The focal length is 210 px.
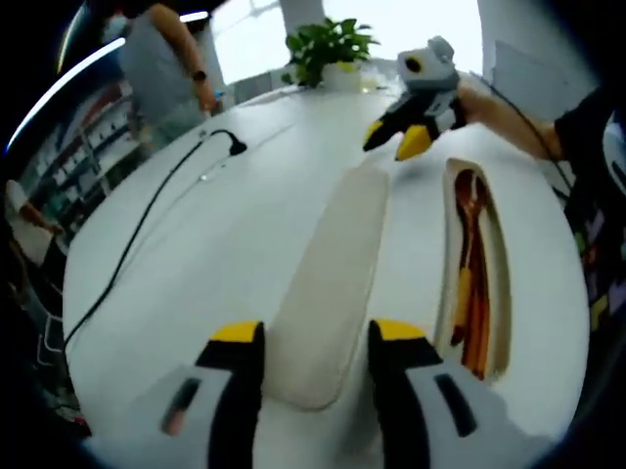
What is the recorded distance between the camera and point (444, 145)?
28.0 cm

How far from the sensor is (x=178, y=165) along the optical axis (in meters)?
0.249

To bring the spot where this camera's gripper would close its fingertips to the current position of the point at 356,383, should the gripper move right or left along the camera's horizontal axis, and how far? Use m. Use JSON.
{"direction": "right", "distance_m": 0.025}

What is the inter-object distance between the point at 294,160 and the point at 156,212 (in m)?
0.248

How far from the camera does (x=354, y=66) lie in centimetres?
60.1

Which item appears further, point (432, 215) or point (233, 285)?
point (432, 215)

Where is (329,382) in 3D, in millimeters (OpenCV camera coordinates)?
(6, 90, 99)

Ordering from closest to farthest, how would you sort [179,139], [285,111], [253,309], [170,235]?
[253,309] → [170,235] → [285,111] → [179,139]

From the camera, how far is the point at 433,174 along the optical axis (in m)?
0.224

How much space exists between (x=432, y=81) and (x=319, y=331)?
11.65 inches

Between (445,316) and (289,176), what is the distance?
0.756ft

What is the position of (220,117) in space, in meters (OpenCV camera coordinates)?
(-0.430, -0.504, 0.718)

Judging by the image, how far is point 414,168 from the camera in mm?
236

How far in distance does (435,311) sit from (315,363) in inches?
3.47

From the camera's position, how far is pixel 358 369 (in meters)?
0.102

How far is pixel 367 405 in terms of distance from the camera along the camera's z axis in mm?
85

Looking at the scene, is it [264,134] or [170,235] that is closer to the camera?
[170,235]

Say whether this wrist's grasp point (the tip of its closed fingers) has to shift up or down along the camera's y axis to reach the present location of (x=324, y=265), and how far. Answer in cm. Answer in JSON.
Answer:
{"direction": "up", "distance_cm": 2.5}

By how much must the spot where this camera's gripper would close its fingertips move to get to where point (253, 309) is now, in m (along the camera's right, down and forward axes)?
(-0.046, 0.006, 0.015)

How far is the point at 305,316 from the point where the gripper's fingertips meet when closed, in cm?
1.2

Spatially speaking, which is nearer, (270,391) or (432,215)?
(270,391)

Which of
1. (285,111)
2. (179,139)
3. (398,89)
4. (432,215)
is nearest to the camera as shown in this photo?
(432,215)

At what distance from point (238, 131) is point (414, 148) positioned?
0.453 meters

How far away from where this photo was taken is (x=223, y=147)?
0.394 meters

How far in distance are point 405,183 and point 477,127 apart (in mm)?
406

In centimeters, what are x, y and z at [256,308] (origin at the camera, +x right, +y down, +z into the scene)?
(-4.6, 5.6, 13.9)

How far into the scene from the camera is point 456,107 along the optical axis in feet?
0.594
